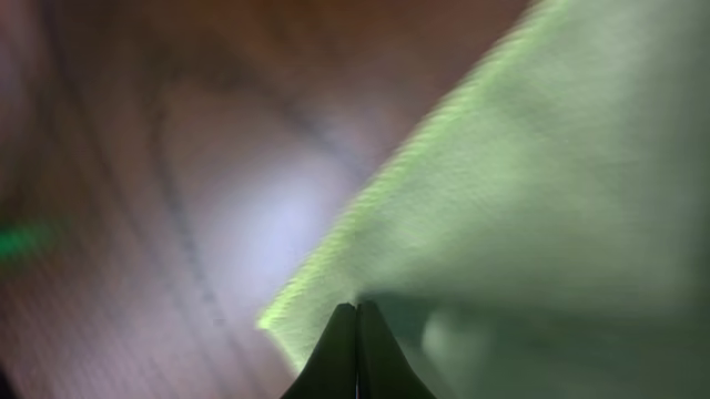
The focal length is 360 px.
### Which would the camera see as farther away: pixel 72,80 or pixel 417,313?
pixel 72,80

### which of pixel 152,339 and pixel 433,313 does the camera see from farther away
pixel 152,339

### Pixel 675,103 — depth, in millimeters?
approx. 78 mm

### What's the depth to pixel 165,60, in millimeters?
approx. 115 mm

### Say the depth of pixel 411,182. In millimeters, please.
approx. 96 mm

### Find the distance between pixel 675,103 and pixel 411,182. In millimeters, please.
approx. 60 mm

